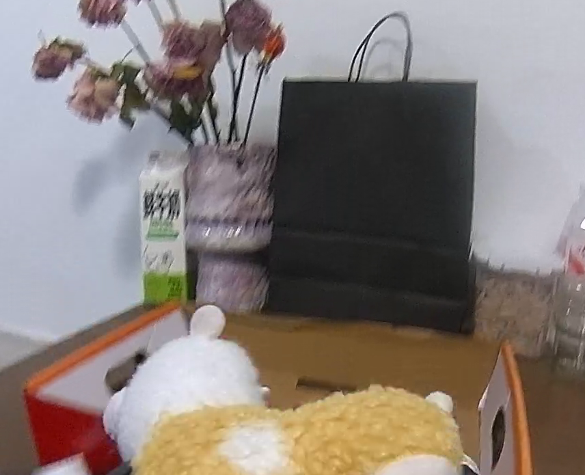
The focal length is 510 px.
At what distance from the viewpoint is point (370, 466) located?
0.105 metres

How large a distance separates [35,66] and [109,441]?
60.5 cm

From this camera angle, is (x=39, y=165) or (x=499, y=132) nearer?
(x=499, y=132)

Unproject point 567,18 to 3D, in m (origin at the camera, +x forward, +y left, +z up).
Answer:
(0.588, -0.371, 0.325)

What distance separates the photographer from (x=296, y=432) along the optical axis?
116 millimetres

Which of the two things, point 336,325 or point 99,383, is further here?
point 336,325

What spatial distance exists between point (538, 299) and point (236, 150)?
0.423 metres

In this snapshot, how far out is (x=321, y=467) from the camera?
107mm

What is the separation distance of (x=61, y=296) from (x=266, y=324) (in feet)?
2.231

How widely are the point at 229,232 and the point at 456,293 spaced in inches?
12.00

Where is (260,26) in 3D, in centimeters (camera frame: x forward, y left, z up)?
(56.8, 3.8, 25.4)

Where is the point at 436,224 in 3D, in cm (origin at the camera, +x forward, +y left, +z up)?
(58.6, -16.9, 1.9)

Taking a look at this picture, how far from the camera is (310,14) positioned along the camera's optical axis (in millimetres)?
724

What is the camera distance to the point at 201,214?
27.25 inches

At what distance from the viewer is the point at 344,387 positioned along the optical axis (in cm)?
47.3

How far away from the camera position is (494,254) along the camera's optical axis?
568 millimetres

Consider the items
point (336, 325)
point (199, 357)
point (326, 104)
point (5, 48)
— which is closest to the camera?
point (199, 357)

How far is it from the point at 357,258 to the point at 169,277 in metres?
0.298

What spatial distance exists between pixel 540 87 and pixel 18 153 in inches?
38.95

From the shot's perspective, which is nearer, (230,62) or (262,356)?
(262,356)

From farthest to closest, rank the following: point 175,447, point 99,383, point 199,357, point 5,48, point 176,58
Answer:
1. point 5,48
2. point 176,58
3. point 99,383
4. point 199,357
5. point 175,447

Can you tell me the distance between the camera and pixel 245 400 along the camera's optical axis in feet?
0.466

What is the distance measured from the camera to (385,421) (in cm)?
11.3
